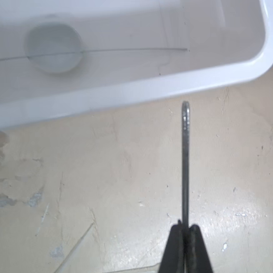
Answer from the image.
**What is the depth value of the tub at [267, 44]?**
The range from the camera to the tub at [267, 44] is 13.0 centimetres.

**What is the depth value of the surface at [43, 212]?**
The range from the camera to the surface at [43, 212] is 31.6 centimetres.

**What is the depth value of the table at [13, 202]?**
The range from the camera to the table at [13, 202] is 31.9 centimetres.

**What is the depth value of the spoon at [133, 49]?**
The range from the camera to the spoon at [133, 49] is 30.5 centimetres.

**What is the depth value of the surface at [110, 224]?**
The range from the camera to the surface at [110, 224] is 31.1 centimetres.

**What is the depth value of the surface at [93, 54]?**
The range from the camera to the surface at [93, 54] is 30.7 centimetres.

